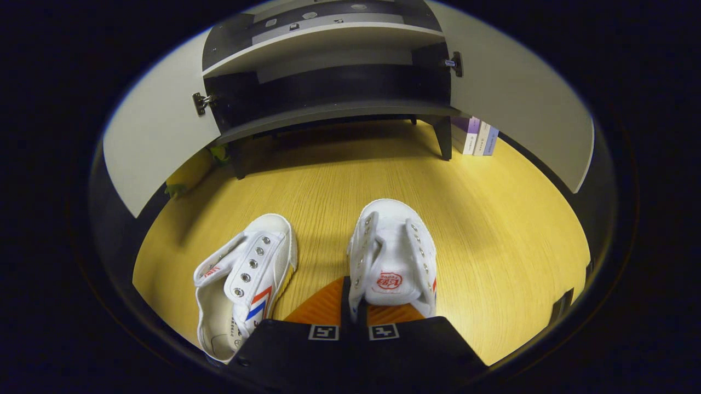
the spot at pixel (224,193) distance to camera: 316 mm.
the spot at pixel (224,193) to the spot at pixel (443,295) dist: 437 mm.
distance from camera to the spot at pixel (255,314): 101 mm.
